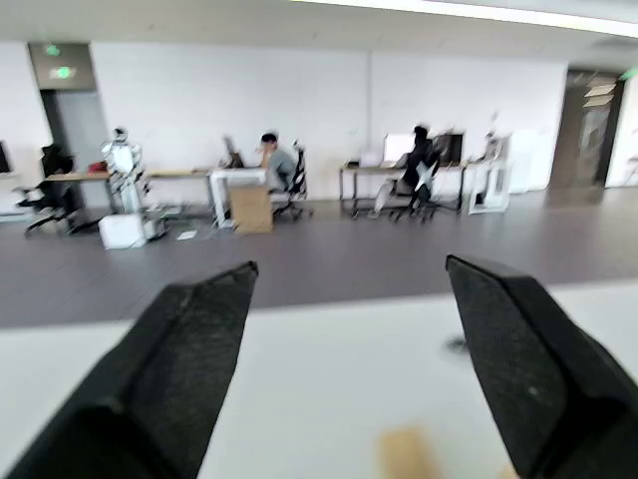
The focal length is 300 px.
Looking at this photo, would you say the point at (416, 458) is nearer to the camera than the point at (168, 314)?
=> No.
Tell me the distance from the camera to the point at (216, 292). (in metres) Number only.
=> 0.074
For this image, determine the depth of the point at (245, 265). (in metres) Number only.
=> 0.092
Which one is deeper in the image, the point at (511, 302) or the point at (468, 263)?
=> point at (468, 263)
From where this photo was taken, how far away is the point at (201, 462) in metres? Number only.
=> 0.066
Please compute the straight-line distance between the point at (245, 265) and the point at (511, 302). (in metres) Number only.
=> 0.071
